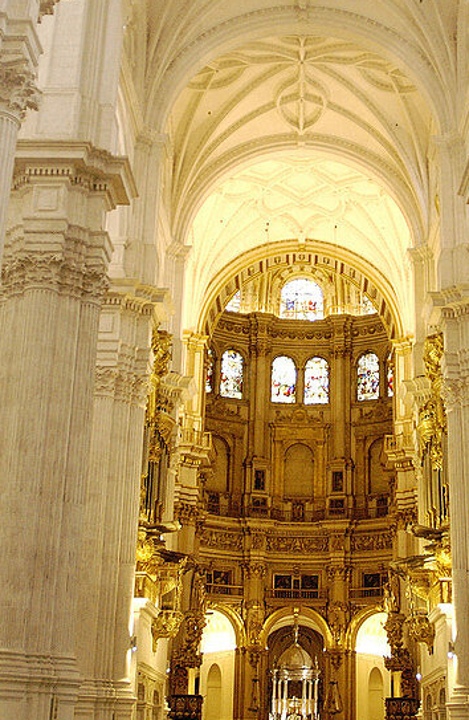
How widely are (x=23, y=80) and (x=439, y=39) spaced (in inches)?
587

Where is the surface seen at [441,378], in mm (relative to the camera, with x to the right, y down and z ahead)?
(4326, 386, 25659)

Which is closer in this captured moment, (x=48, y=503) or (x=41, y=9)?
(x=41, y=9)

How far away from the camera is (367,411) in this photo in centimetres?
4731

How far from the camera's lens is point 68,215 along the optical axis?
1736 cm

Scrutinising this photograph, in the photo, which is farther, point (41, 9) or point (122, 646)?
point (122, 646)

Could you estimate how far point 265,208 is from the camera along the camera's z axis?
40.8 meters

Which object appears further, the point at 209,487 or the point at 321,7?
the point at 209,487

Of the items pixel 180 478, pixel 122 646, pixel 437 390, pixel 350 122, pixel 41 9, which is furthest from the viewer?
pixel 180 478

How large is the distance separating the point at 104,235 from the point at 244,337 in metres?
30.5

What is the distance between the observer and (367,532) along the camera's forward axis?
1793 inches

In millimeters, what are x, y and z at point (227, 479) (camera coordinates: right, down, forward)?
(-254, 4449, 46991)

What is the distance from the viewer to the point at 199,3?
25.9m

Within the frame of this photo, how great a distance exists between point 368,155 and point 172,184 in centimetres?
571

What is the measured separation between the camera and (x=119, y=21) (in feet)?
65.0

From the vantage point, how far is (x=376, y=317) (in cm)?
4777

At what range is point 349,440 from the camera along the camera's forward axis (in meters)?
47.2

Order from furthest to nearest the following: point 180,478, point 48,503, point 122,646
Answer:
point 180,478
point 122,646
point 48,503

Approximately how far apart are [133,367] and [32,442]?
26.6 ft

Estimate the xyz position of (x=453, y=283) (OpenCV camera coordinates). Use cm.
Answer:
(434, -152, 2418)

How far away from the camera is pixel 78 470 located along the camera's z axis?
55.8 feet

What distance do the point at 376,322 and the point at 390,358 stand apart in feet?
6.37

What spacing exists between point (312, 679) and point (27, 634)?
103 ft
